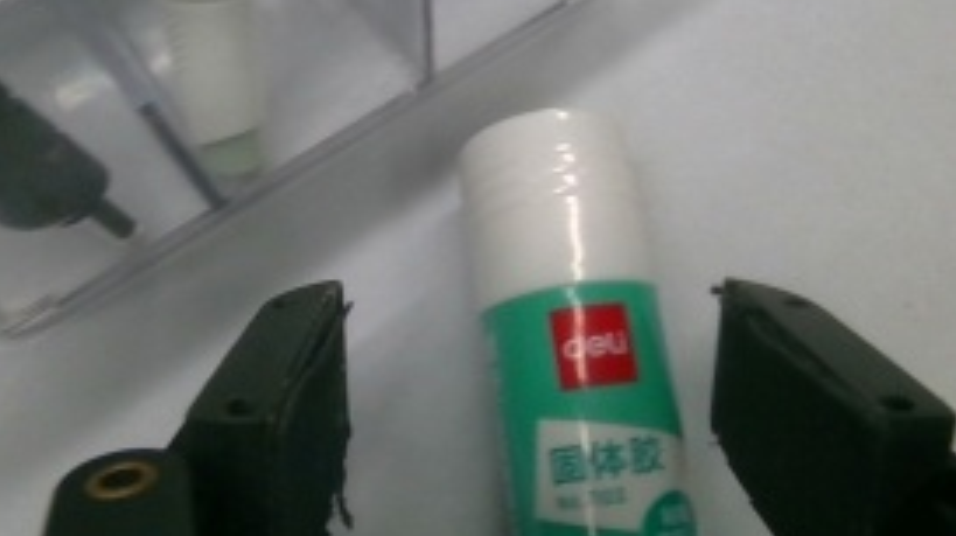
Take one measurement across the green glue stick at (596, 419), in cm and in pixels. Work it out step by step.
Actual size ~ 2.2 cm
Opposite edges: (507, 437), (675, 404)
Apparent size = sqrt((675 - 507)**2 + (437 - 404)**2) = 171 px
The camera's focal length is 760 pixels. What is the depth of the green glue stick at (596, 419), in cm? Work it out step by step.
Distance = focal length * actual size / apparent size = 760 * 2.2 / 171 = 9.8 cm
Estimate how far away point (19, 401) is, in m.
0.118
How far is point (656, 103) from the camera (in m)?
0.134
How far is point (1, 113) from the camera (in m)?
0.097
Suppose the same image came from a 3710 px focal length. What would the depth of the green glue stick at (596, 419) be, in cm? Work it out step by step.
Distance = focal length * actual size / apparent size = 3710 * 2.2 / 171 = 47.7 cm
